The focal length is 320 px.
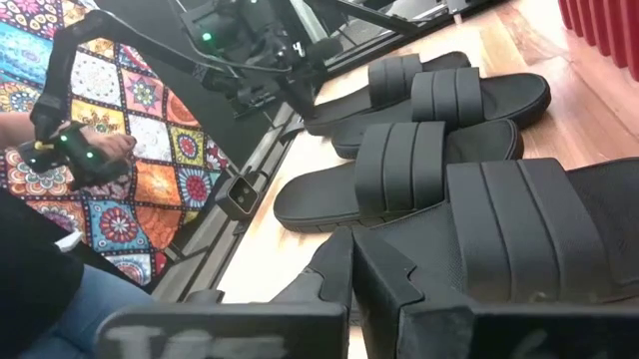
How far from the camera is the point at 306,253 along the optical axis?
33.1 centimetres

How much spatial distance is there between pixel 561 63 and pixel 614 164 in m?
0.20

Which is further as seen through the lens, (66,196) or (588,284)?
(66,196)

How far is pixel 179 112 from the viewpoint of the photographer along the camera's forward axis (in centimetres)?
243.0

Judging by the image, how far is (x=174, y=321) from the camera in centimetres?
3.6

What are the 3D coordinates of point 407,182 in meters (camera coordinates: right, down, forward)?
(0.070, 0.002, 0.261)

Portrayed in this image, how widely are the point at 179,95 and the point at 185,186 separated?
738 mm

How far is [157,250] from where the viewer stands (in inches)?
78.52

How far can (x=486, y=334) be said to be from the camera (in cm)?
3.6

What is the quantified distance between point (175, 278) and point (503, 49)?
2.13 m

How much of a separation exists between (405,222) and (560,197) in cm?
10.4

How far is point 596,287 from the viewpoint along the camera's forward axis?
0.15 m

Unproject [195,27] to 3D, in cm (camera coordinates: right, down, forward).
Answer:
(-17.9, -22.1, 46.1)

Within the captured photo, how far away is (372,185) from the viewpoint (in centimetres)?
27.0

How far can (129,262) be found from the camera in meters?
1.84

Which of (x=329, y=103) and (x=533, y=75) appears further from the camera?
(x=329, y=103)

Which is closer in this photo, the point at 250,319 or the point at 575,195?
the point at 250,319
